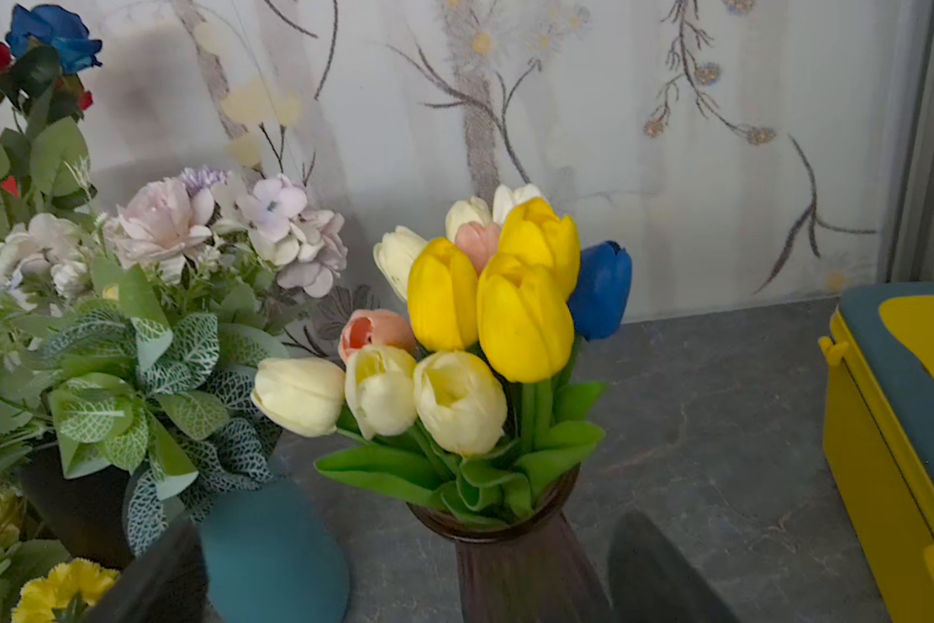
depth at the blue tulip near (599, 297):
25.9cm
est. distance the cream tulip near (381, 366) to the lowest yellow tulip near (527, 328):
6.1cm
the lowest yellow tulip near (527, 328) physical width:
3.5cm
